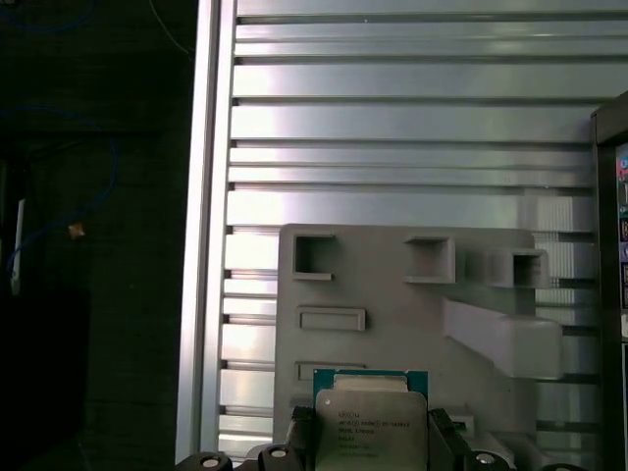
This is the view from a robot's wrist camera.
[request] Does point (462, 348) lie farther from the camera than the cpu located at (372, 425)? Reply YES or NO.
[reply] YES
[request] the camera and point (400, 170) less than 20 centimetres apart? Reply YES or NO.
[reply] NO
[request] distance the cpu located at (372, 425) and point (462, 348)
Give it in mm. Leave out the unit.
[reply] 218
